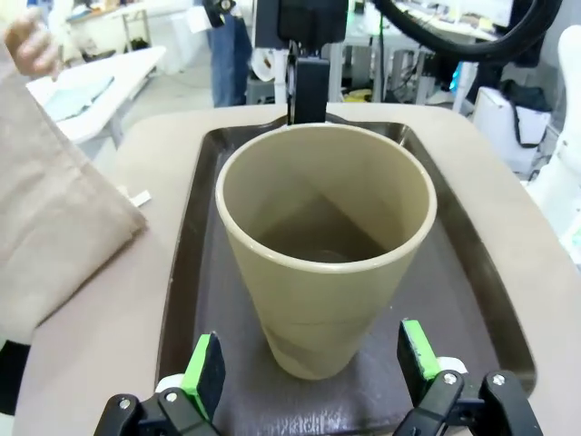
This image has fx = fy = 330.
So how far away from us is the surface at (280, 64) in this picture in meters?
It's roughly 1.66 metres from the lens.
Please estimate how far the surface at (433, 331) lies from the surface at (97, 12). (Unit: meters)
I get 3.95 metres.
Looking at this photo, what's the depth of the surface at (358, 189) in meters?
Its depth is about 0.17 metres.
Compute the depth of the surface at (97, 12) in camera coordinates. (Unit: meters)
The camera is 2.56 metres from the surface at (97, 12).
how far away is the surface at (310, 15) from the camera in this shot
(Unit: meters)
I'd say 0.25 metres.
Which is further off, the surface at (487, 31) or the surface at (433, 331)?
Probably the surface at (487, 31).
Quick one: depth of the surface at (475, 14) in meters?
Estimated at 1.43 metres.
